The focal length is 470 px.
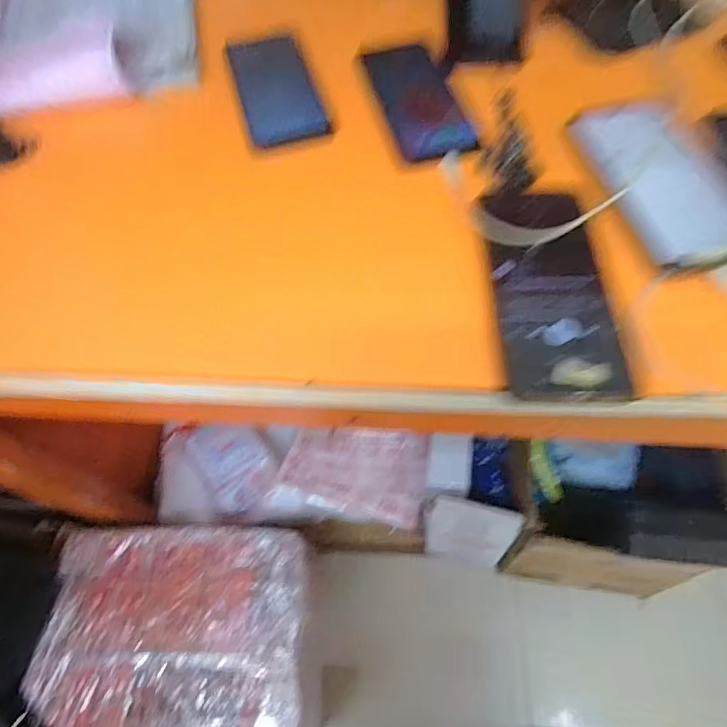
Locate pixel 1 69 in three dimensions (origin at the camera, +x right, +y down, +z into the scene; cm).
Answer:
(-32.5, -26.4, 42.3)

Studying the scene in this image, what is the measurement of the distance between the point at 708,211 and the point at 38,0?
2.077ft

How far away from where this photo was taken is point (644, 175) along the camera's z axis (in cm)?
34.8

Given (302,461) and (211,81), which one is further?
(302,461)

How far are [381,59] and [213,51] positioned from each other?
0.16 metres

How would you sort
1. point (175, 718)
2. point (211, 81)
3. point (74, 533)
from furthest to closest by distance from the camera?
point (74, 533) > point (175, 718) > point (211, 81)

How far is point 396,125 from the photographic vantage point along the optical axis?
0.40m

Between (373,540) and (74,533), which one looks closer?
(74,533)

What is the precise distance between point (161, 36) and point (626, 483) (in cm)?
87.0

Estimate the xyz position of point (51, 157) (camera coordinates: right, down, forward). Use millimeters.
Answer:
(-276, -182, 418)

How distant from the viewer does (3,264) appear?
1.496 ft

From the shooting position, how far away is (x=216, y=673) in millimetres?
642

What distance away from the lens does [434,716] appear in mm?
937

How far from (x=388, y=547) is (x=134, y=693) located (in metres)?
0.43

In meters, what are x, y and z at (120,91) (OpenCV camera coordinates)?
(-0.216, -0.242, 0.418)

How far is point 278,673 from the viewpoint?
0.64 m

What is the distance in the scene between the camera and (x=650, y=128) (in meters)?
0.37

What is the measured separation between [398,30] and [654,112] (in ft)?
0.83

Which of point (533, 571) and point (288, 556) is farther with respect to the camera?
point (533, 571)

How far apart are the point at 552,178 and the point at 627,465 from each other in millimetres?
595

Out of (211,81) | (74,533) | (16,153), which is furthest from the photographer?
(74,533)

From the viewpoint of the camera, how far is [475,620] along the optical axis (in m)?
0.99

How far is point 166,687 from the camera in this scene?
63.5 centimetres
